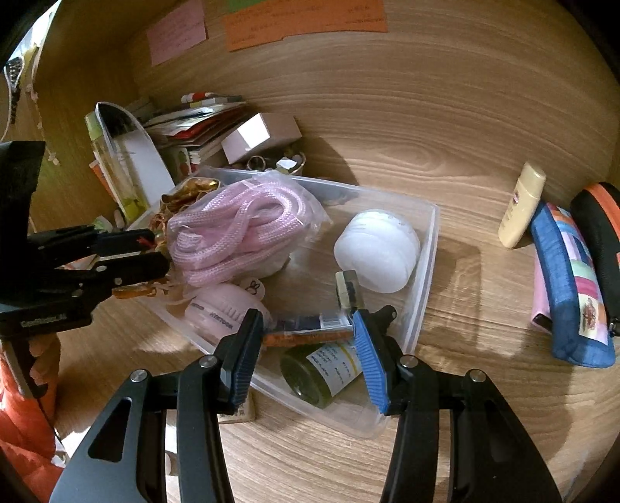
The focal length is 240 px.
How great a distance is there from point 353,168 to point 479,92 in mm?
190

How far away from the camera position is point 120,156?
26.1 cm

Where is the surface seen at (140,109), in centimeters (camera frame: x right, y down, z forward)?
(-30.8, -27.6, 30.0)

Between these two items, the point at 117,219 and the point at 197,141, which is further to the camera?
the point at 117,219

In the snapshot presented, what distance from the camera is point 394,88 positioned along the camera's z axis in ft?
0.643

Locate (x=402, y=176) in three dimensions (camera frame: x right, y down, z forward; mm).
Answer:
(119, -101, 269)

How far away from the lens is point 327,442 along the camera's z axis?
125mm

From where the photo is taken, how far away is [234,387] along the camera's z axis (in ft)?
0.224

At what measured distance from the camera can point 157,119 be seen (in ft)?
0.817

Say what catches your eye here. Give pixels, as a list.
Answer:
- clear bin (424, 271)

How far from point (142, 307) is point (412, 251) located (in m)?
0.276

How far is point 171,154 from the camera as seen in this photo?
0.254m

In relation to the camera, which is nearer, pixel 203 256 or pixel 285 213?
pixel 203 256

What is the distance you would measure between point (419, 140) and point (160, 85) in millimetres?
435

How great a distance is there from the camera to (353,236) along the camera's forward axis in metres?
0.174

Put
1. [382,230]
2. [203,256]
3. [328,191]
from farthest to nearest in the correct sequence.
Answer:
1. [328,191]
2. [382,230]
3. [203,256]

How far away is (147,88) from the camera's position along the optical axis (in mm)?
295

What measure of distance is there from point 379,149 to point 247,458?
13.05 inches
